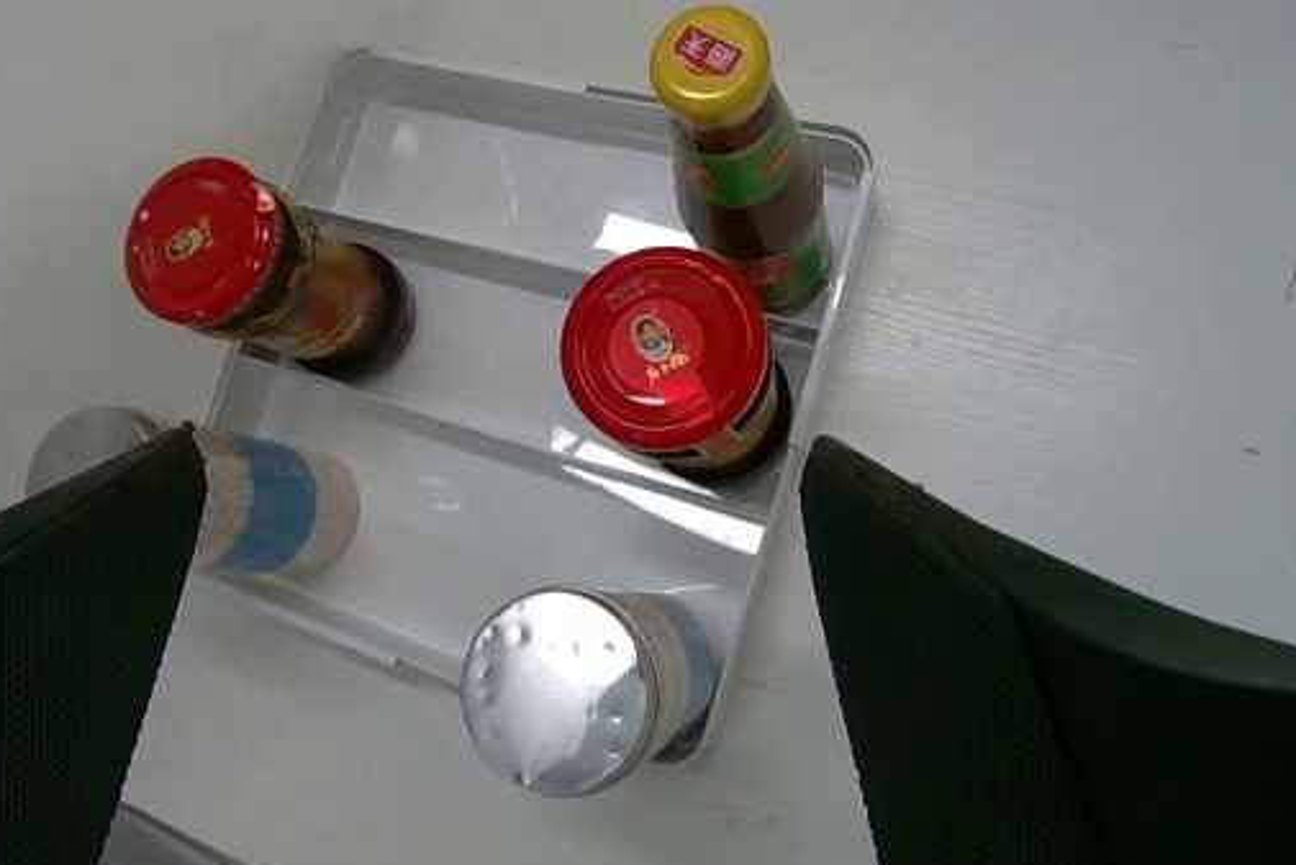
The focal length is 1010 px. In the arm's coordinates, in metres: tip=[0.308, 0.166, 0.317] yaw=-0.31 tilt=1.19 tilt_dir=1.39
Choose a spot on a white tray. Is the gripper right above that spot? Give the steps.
White tray: pixel (499, 186)
Spot straight below the gripper: (748, 566)
Error right in the picture ≈ -0.116 m
Error up in the picture ≈ 0.189 m
Picture right, in the arm's axes = (cos(yaw), sin(yaw)) = (cos(-0.31), sin(-0.31)) = (0.952, -0.305)
Picture up, in the arm's axes = (-sin(yaw), cos(yaw)) = (0.305, 0.952)
Move = error right × picture right + error up × picture up = -0.116 × (0.952, -0.305) + 0.189 × (0.305, 0.952) = (-0.053, 0.215) m
Goal = tip + move = (0.308, 0.166) + (-0.053, 0.215) = (0.255, 0.381) m
Length of the move = √((-0.053)² + 0.215²) = 0.221 m
Lined up (within 0.02 m)? 0.221 ≥ 0.02, so no
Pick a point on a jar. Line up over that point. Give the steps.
Jar: pixel (229, 263)
Spot straight below the gripper: (748, 566)
Error right in the picture ≈ -0.170 m
Error up in the picture ≈ 0.107 m
Picture right, in the arm's axes = (cos(yaw), sin(yaw)) = (cos(-0.31), sin(-0.31)) = (0.952, -0.305)
Picture up, in the arm's axes = (-sin(yaw), cos(yaw)) = (0.305, 0.952)
Move = error right × picture right + error up × picture up = -0.170 × (0.952, -0.305) + 0.107 × (0.305, 0.952) = (-0.129, 0.154) m
Goal = tip + move = (0.308, 0.166) + (-0.129, 0.154) = (0.179, 0.320) m
Length of the move = √((-0.129)² + 0.154²) = 0.201 m
Lined up before the move (within 0.02 m)? 0.201 ≥ 0.02, so no
